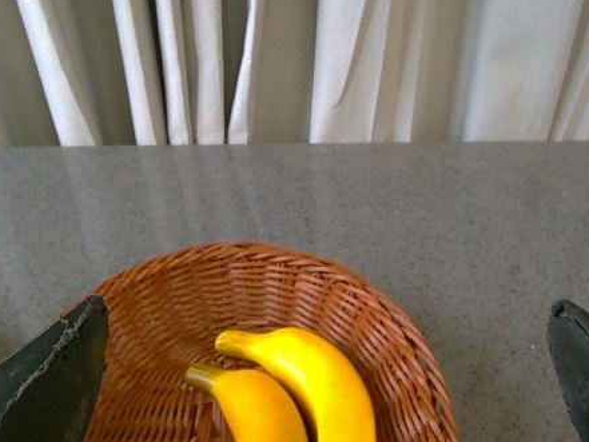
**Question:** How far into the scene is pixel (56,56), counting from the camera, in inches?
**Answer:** 22.3in.

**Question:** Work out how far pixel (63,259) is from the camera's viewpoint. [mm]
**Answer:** 477mm.

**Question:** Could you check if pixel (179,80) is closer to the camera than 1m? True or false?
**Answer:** True.

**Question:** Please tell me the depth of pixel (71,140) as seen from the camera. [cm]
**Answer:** 64.3cm.

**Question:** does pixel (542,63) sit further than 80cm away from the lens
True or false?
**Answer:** False.

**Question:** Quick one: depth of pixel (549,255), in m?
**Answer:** 0.477m.

